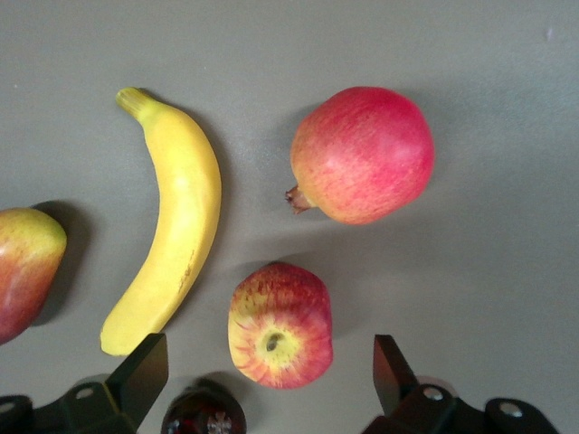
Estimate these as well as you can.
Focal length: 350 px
Input: Does the banana sit sideways between the apple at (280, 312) and the image's left edge?
Output: yes
Input: If this photo were mirrored top-to-bottom, would the apple appear on the right or left of the banana?
Output: right
Input: If y grows downward from the top of the photo, does the apple have a bigger y than the banana?
Output: yes
Input: Sorting by position in the frame with the lowest in the image listed first, which of the apple or the banana comes first?
Output: the apple
